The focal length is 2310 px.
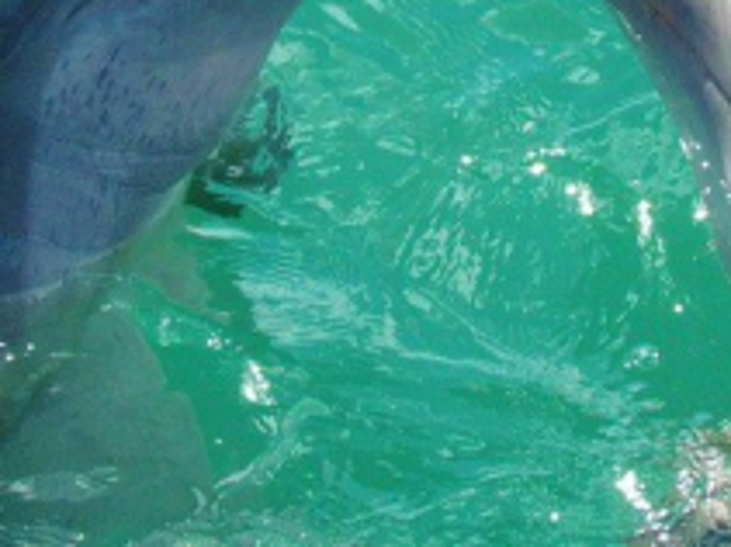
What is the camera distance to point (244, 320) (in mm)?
7096

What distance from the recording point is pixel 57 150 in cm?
605

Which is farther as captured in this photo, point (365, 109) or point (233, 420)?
point (365, 109)

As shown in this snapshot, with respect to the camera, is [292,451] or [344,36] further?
[344,36]

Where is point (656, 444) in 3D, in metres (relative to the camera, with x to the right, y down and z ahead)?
(0.84, 0.50, 6.66)

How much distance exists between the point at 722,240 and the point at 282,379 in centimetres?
146

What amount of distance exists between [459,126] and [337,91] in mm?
457

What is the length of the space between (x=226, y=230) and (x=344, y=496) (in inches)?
45.8

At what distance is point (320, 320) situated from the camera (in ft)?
23.7

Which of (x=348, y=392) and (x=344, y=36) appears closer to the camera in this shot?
(x=348, y=392)

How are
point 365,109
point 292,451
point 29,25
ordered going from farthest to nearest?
point 365,109 → point 292,451 → point 29,25

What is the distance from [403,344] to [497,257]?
0.57 m

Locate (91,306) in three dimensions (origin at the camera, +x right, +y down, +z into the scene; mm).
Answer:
(-772, 92, 6579)

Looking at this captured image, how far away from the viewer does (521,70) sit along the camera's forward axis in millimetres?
8384

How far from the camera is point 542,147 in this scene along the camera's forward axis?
7.96 metres

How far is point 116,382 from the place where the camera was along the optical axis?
657cm

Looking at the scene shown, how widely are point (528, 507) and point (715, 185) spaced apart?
1070 mm

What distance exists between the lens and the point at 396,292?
7.40 metres

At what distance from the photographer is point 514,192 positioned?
7.78 m

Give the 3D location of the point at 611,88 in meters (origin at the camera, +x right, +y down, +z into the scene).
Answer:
(0.89, -0.67, 8.32)

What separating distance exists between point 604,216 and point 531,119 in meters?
0.59

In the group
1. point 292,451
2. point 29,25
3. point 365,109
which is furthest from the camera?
point 365,109

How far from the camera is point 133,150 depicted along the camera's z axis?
6.21m
